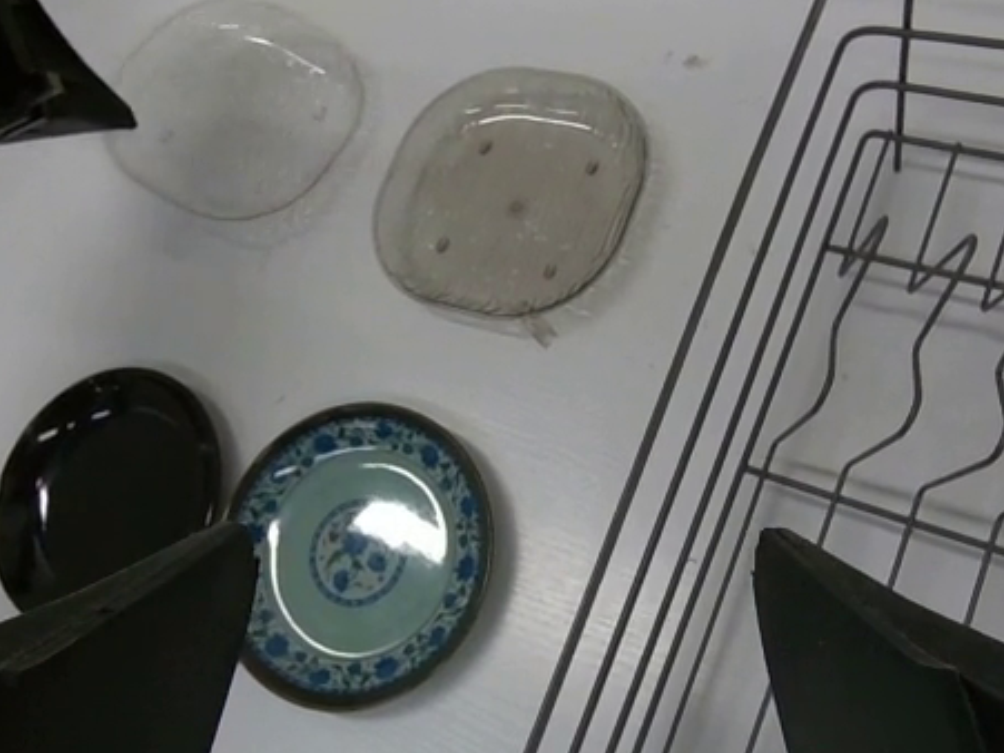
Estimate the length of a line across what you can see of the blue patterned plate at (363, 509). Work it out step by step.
Real size ≈ 14.6 cm
Edge pixels: (349, 409), (380, 699)
Size in pixels = √((380 - 349)² + (699 - 409)²) = 292 px
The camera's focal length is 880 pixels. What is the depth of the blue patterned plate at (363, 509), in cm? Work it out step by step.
Distance = focal length · real size / size in pixels = 880 · 14.6 / 292 = 44.0 cm
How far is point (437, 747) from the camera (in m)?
0.402
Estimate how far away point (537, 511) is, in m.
0.421
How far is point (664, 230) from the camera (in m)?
0.445
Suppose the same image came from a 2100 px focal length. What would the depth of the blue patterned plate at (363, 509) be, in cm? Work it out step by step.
Distance = focal length · real size / size in pixels = 2100 · 14.6 / 292 = 105.0 cm
